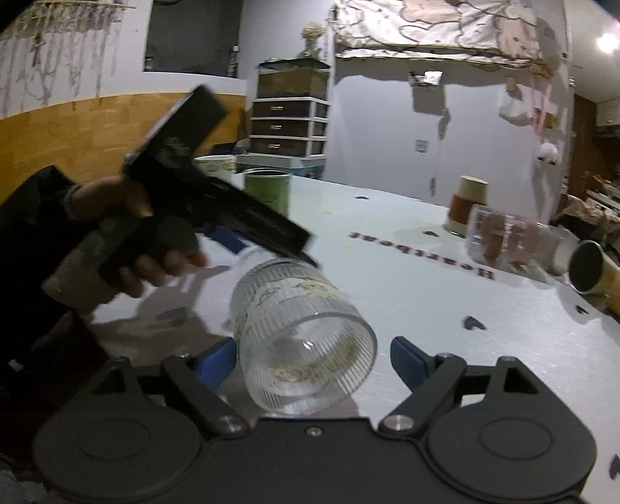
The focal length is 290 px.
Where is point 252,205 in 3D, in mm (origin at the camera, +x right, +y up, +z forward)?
(-41, 41, 178)

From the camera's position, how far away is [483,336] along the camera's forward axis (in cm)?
22.8

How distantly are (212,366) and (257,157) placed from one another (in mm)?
1271

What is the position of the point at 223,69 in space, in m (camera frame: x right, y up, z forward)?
(-0.535, 1.154, 1.306)

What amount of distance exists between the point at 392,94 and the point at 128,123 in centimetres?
115.8

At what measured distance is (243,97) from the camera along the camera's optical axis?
1.43 meters

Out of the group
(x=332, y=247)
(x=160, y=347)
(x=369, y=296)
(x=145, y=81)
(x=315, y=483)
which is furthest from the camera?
(x=145, y=81)

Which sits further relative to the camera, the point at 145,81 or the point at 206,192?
the point at 145,81

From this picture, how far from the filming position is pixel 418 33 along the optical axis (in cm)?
87.4

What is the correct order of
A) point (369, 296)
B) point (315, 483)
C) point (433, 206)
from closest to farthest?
point (315, 483)
point (369, 296)
point (433, 206)

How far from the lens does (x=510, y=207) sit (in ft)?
3.38

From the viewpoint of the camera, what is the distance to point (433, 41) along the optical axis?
0.86 meters

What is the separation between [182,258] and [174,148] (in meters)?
0.08

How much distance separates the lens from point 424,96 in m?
1.03

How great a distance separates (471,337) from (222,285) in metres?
0.24

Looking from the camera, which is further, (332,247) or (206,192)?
(332,247)

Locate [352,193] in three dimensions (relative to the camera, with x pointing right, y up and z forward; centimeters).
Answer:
(8.8, 18.6, 68.4)

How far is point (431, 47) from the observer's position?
878 mm

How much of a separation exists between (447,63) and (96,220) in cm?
134.1

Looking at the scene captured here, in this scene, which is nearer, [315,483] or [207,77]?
[315,483]

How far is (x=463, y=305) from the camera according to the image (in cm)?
27.2

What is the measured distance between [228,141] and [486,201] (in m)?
1.42

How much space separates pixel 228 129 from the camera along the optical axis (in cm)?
142.9
